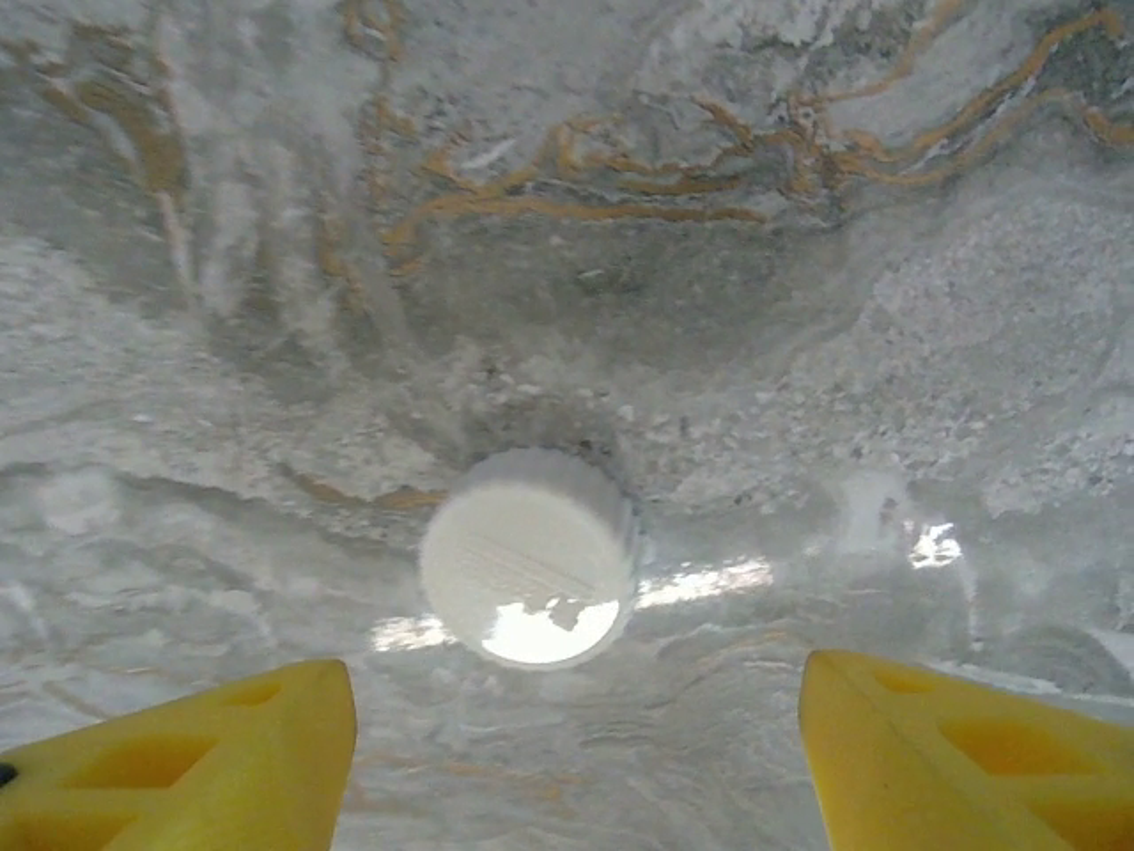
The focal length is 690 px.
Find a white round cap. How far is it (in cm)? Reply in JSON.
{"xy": [528, 555], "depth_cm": 12.5}
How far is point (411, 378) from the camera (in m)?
0.133
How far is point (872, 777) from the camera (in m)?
0.073
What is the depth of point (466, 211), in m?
0.121
